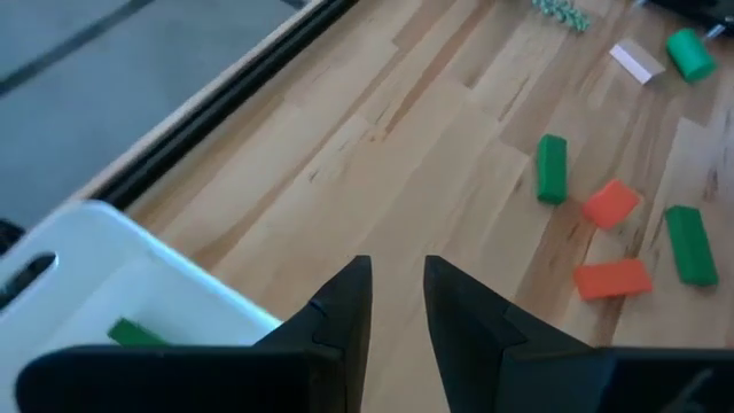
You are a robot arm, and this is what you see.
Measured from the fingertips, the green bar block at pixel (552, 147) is 0.340 meters away.
